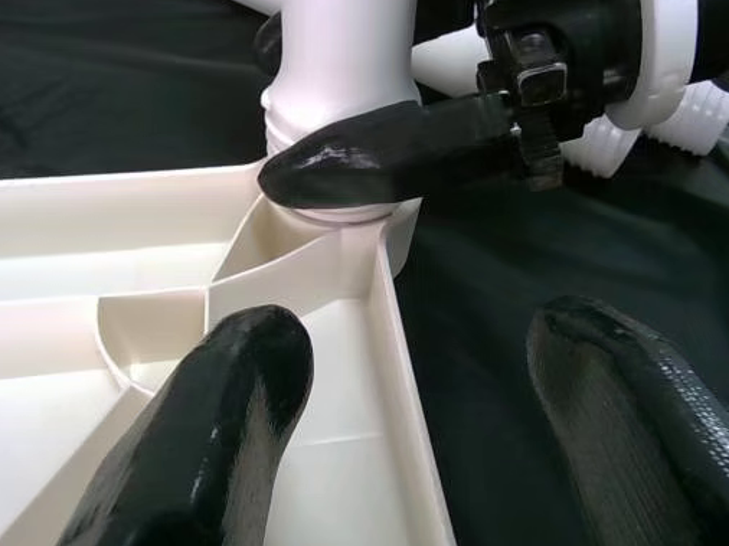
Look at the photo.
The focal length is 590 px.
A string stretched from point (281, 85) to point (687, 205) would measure 21.8 cm.
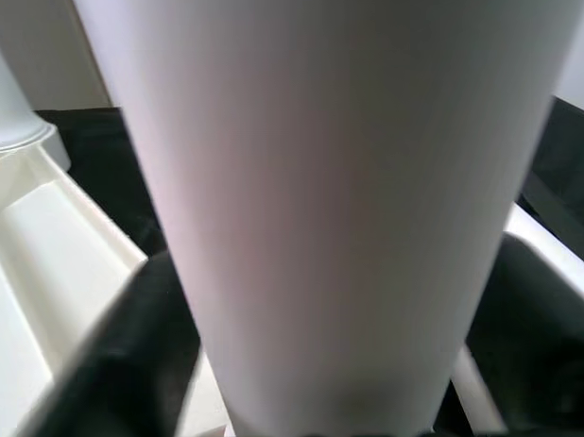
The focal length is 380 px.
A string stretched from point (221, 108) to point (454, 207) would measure 3.1 cm.
